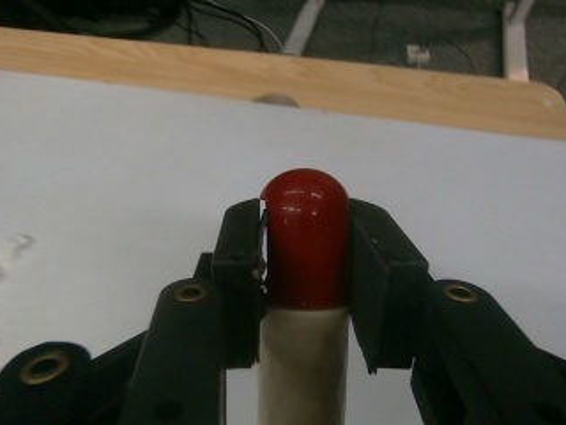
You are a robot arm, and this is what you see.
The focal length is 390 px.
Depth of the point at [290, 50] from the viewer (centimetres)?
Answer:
136.3 cm
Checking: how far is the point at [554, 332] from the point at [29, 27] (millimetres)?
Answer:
1653 mm
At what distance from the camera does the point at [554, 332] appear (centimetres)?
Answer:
21.3 cm
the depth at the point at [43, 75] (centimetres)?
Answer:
38.5 cm
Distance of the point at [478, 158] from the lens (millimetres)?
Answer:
282 mm
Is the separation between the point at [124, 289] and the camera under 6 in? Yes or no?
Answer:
no
